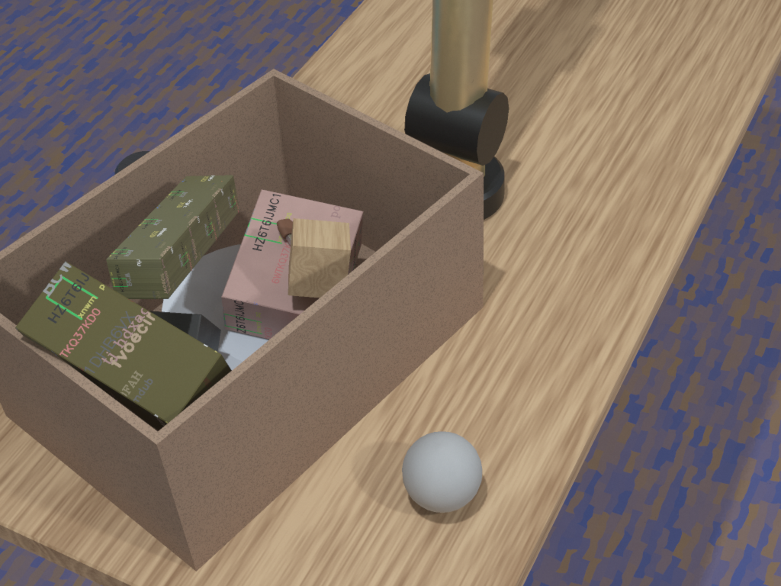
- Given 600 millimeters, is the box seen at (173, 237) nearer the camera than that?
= no
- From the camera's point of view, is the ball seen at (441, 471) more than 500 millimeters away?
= yes
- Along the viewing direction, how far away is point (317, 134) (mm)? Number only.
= 1195
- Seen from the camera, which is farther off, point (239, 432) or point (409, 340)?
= point (409, 340)
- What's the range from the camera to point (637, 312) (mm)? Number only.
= 1173
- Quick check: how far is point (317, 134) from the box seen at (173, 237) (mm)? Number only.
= 257
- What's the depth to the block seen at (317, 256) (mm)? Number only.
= 1049
